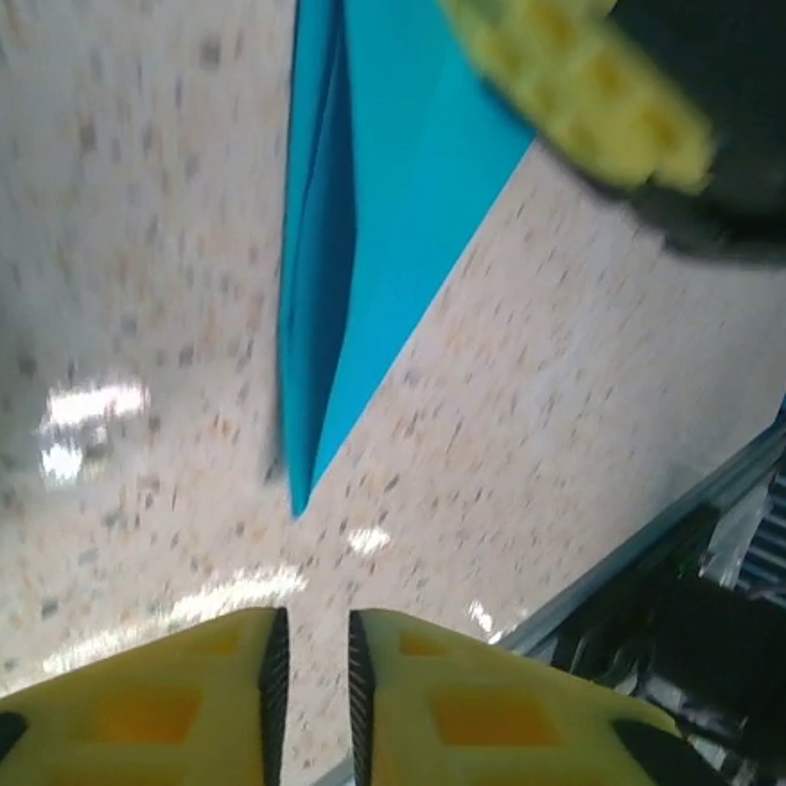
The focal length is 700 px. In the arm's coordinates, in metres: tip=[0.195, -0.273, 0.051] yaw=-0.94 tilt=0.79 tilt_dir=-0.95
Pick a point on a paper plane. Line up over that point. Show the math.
Paper plane: at (390, 169)
Where the gripper would land: (139, 499)
Offset right in the picture ≈ 0.060 m
Offset up in the picture ≈ 0.049 m
Picture right, in the arm's axes = (cos(yaw), sin(yaw)) = (cos(-0.94), sin(-0.94)) = (0.590, -0.808)
Picture up, in the arm's axes = (-sin(yaw), cos(yaw)) = (0.808, 0.590)
Move = offset right · picture right + offset up · picture up = 0.060 · (0.590, -0.808) + 0.049 · (0.808, 0.590) = (0.075, -0.020) m
Goal = tip + move = (0.195, -0.273) + (0.075, -0.020) = (0.270, -0.293) m
Length of the move = √(0.075² + (-0.020)²) = 0.078 m
Already lined up (within 0.02 m)? 0.078 ≥ 0.02, so no
